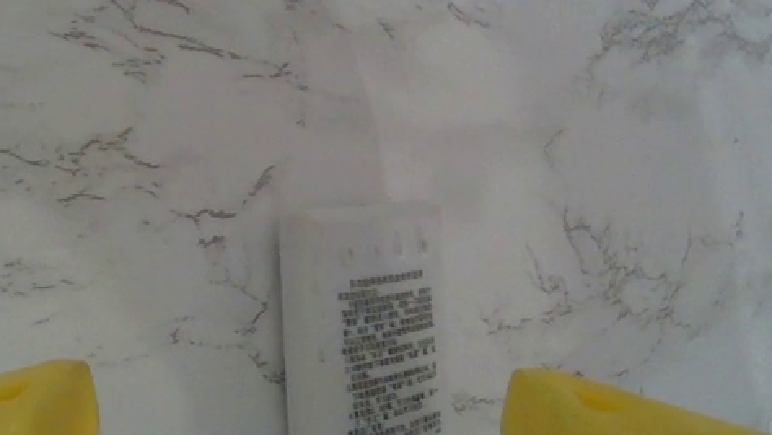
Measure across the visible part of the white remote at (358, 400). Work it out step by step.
Actual size ≈ 4.4 cm
Edges: (286, 405), (444, 396)
Apparent size = √((444 - 286)² + (405 - 396)²) = 158 px
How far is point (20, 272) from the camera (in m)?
0.135
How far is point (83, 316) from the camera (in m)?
0.142
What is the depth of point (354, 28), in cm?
18.7
